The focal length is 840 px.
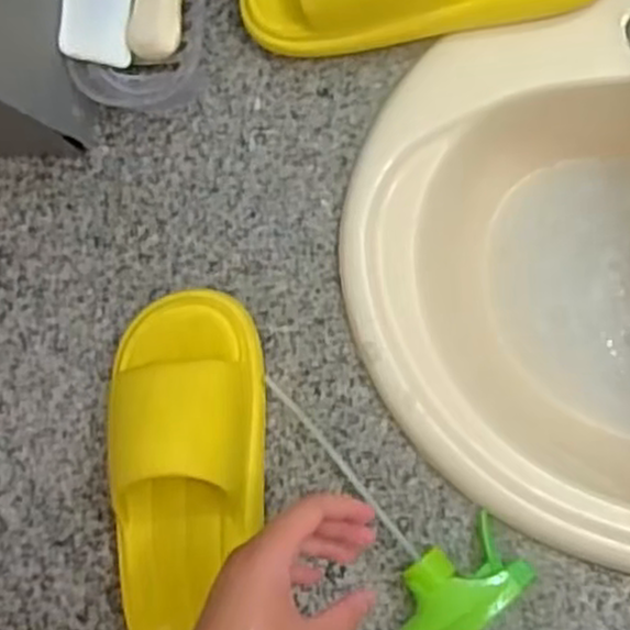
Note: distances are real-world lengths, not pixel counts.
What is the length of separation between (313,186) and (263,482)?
0.730ft

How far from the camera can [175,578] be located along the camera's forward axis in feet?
1.955

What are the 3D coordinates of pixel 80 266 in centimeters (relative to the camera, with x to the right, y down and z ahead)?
(-18.2, -3.8, 65.9)

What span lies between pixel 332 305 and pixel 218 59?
21.5 centimetres

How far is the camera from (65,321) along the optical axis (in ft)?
2.157

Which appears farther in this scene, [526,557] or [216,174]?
[216,174]

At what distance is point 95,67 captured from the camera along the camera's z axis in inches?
24.85

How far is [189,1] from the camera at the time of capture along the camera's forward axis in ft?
2.065

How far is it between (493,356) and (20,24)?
419 millimetres

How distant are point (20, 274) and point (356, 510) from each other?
13.78 inches

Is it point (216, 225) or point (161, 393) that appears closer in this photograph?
point (161, 393)

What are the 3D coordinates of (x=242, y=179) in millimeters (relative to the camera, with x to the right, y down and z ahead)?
(-55, -104, 642)

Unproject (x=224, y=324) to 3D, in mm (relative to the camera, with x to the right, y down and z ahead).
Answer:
(-65, 7, 606)

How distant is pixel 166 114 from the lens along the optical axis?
65.6 centimetres

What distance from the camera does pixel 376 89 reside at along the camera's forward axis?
63.0cm

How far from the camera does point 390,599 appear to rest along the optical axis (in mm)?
594

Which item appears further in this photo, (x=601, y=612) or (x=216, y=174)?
(x=216, y=174)

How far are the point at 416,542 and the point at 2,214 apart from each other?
1.342ft

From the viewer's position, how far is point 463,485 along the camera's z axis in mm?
583

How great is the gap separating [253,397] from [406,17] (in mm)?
288

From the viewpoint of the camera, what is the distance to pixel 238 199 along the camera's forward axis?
641 mm
